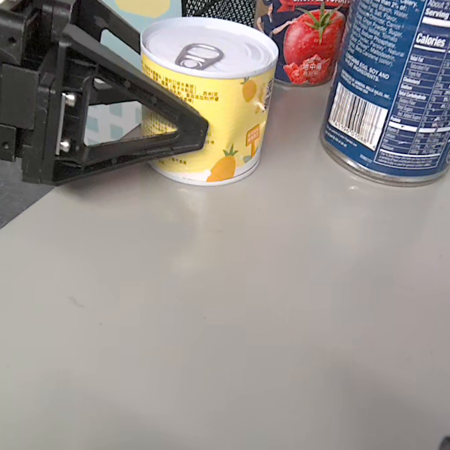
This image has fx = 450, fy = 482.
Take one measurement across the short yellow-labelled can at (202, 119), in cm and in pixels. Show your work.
Actual size ≈ 9.3 cm
Edge pixels: (197, 185), (212, 18)
Size in pixels = √((212 − 197)² + (185 − 18)²) = 168 px
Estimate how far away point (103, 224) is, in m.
0.222
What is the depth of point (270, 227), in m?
0.231
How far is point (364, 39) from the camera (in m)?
0.240
